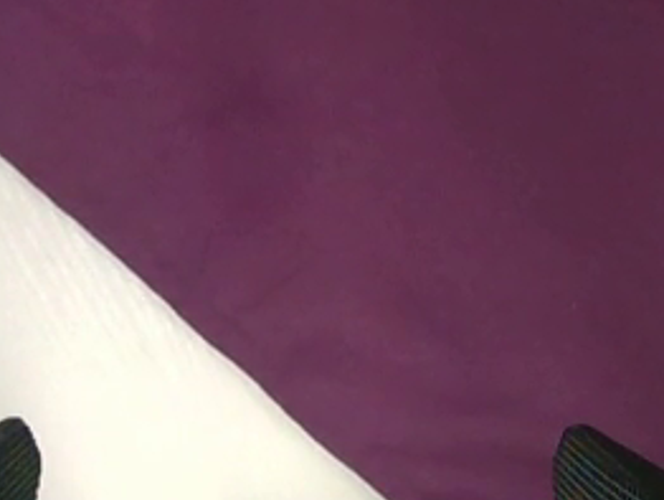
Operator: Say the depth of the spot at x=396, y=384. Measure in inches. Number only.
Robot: 11.1
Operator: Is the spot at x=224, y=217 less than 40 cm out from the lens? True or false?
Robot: True
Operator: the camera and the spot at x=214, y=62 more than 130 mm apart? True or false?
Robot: True
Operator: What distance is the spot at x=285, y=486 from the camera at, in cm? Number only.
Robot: 30.4
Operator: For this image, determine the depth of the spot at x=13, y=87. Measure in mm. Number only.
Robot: 260
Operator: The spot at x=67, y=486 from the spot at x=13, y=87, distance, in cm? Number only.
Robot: 13.0
